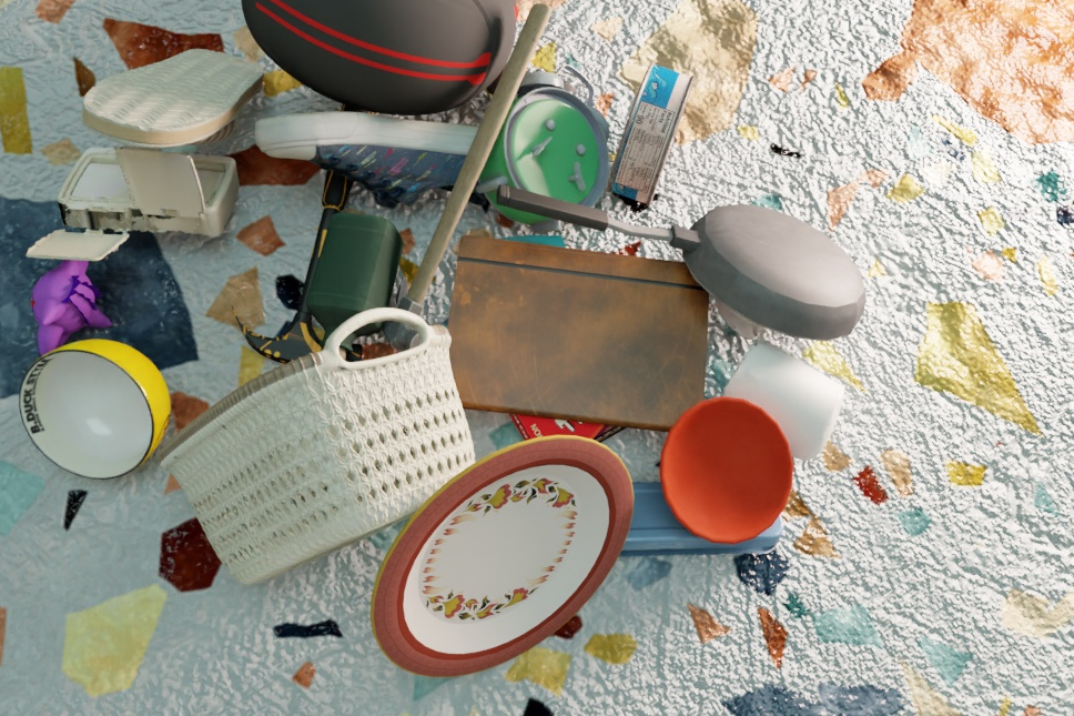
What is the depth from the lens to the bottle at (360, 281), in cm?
89.7
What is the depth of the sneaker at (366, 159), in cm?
95.0
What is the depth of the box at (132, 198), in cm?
90.1
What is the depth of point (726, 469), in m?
0.848
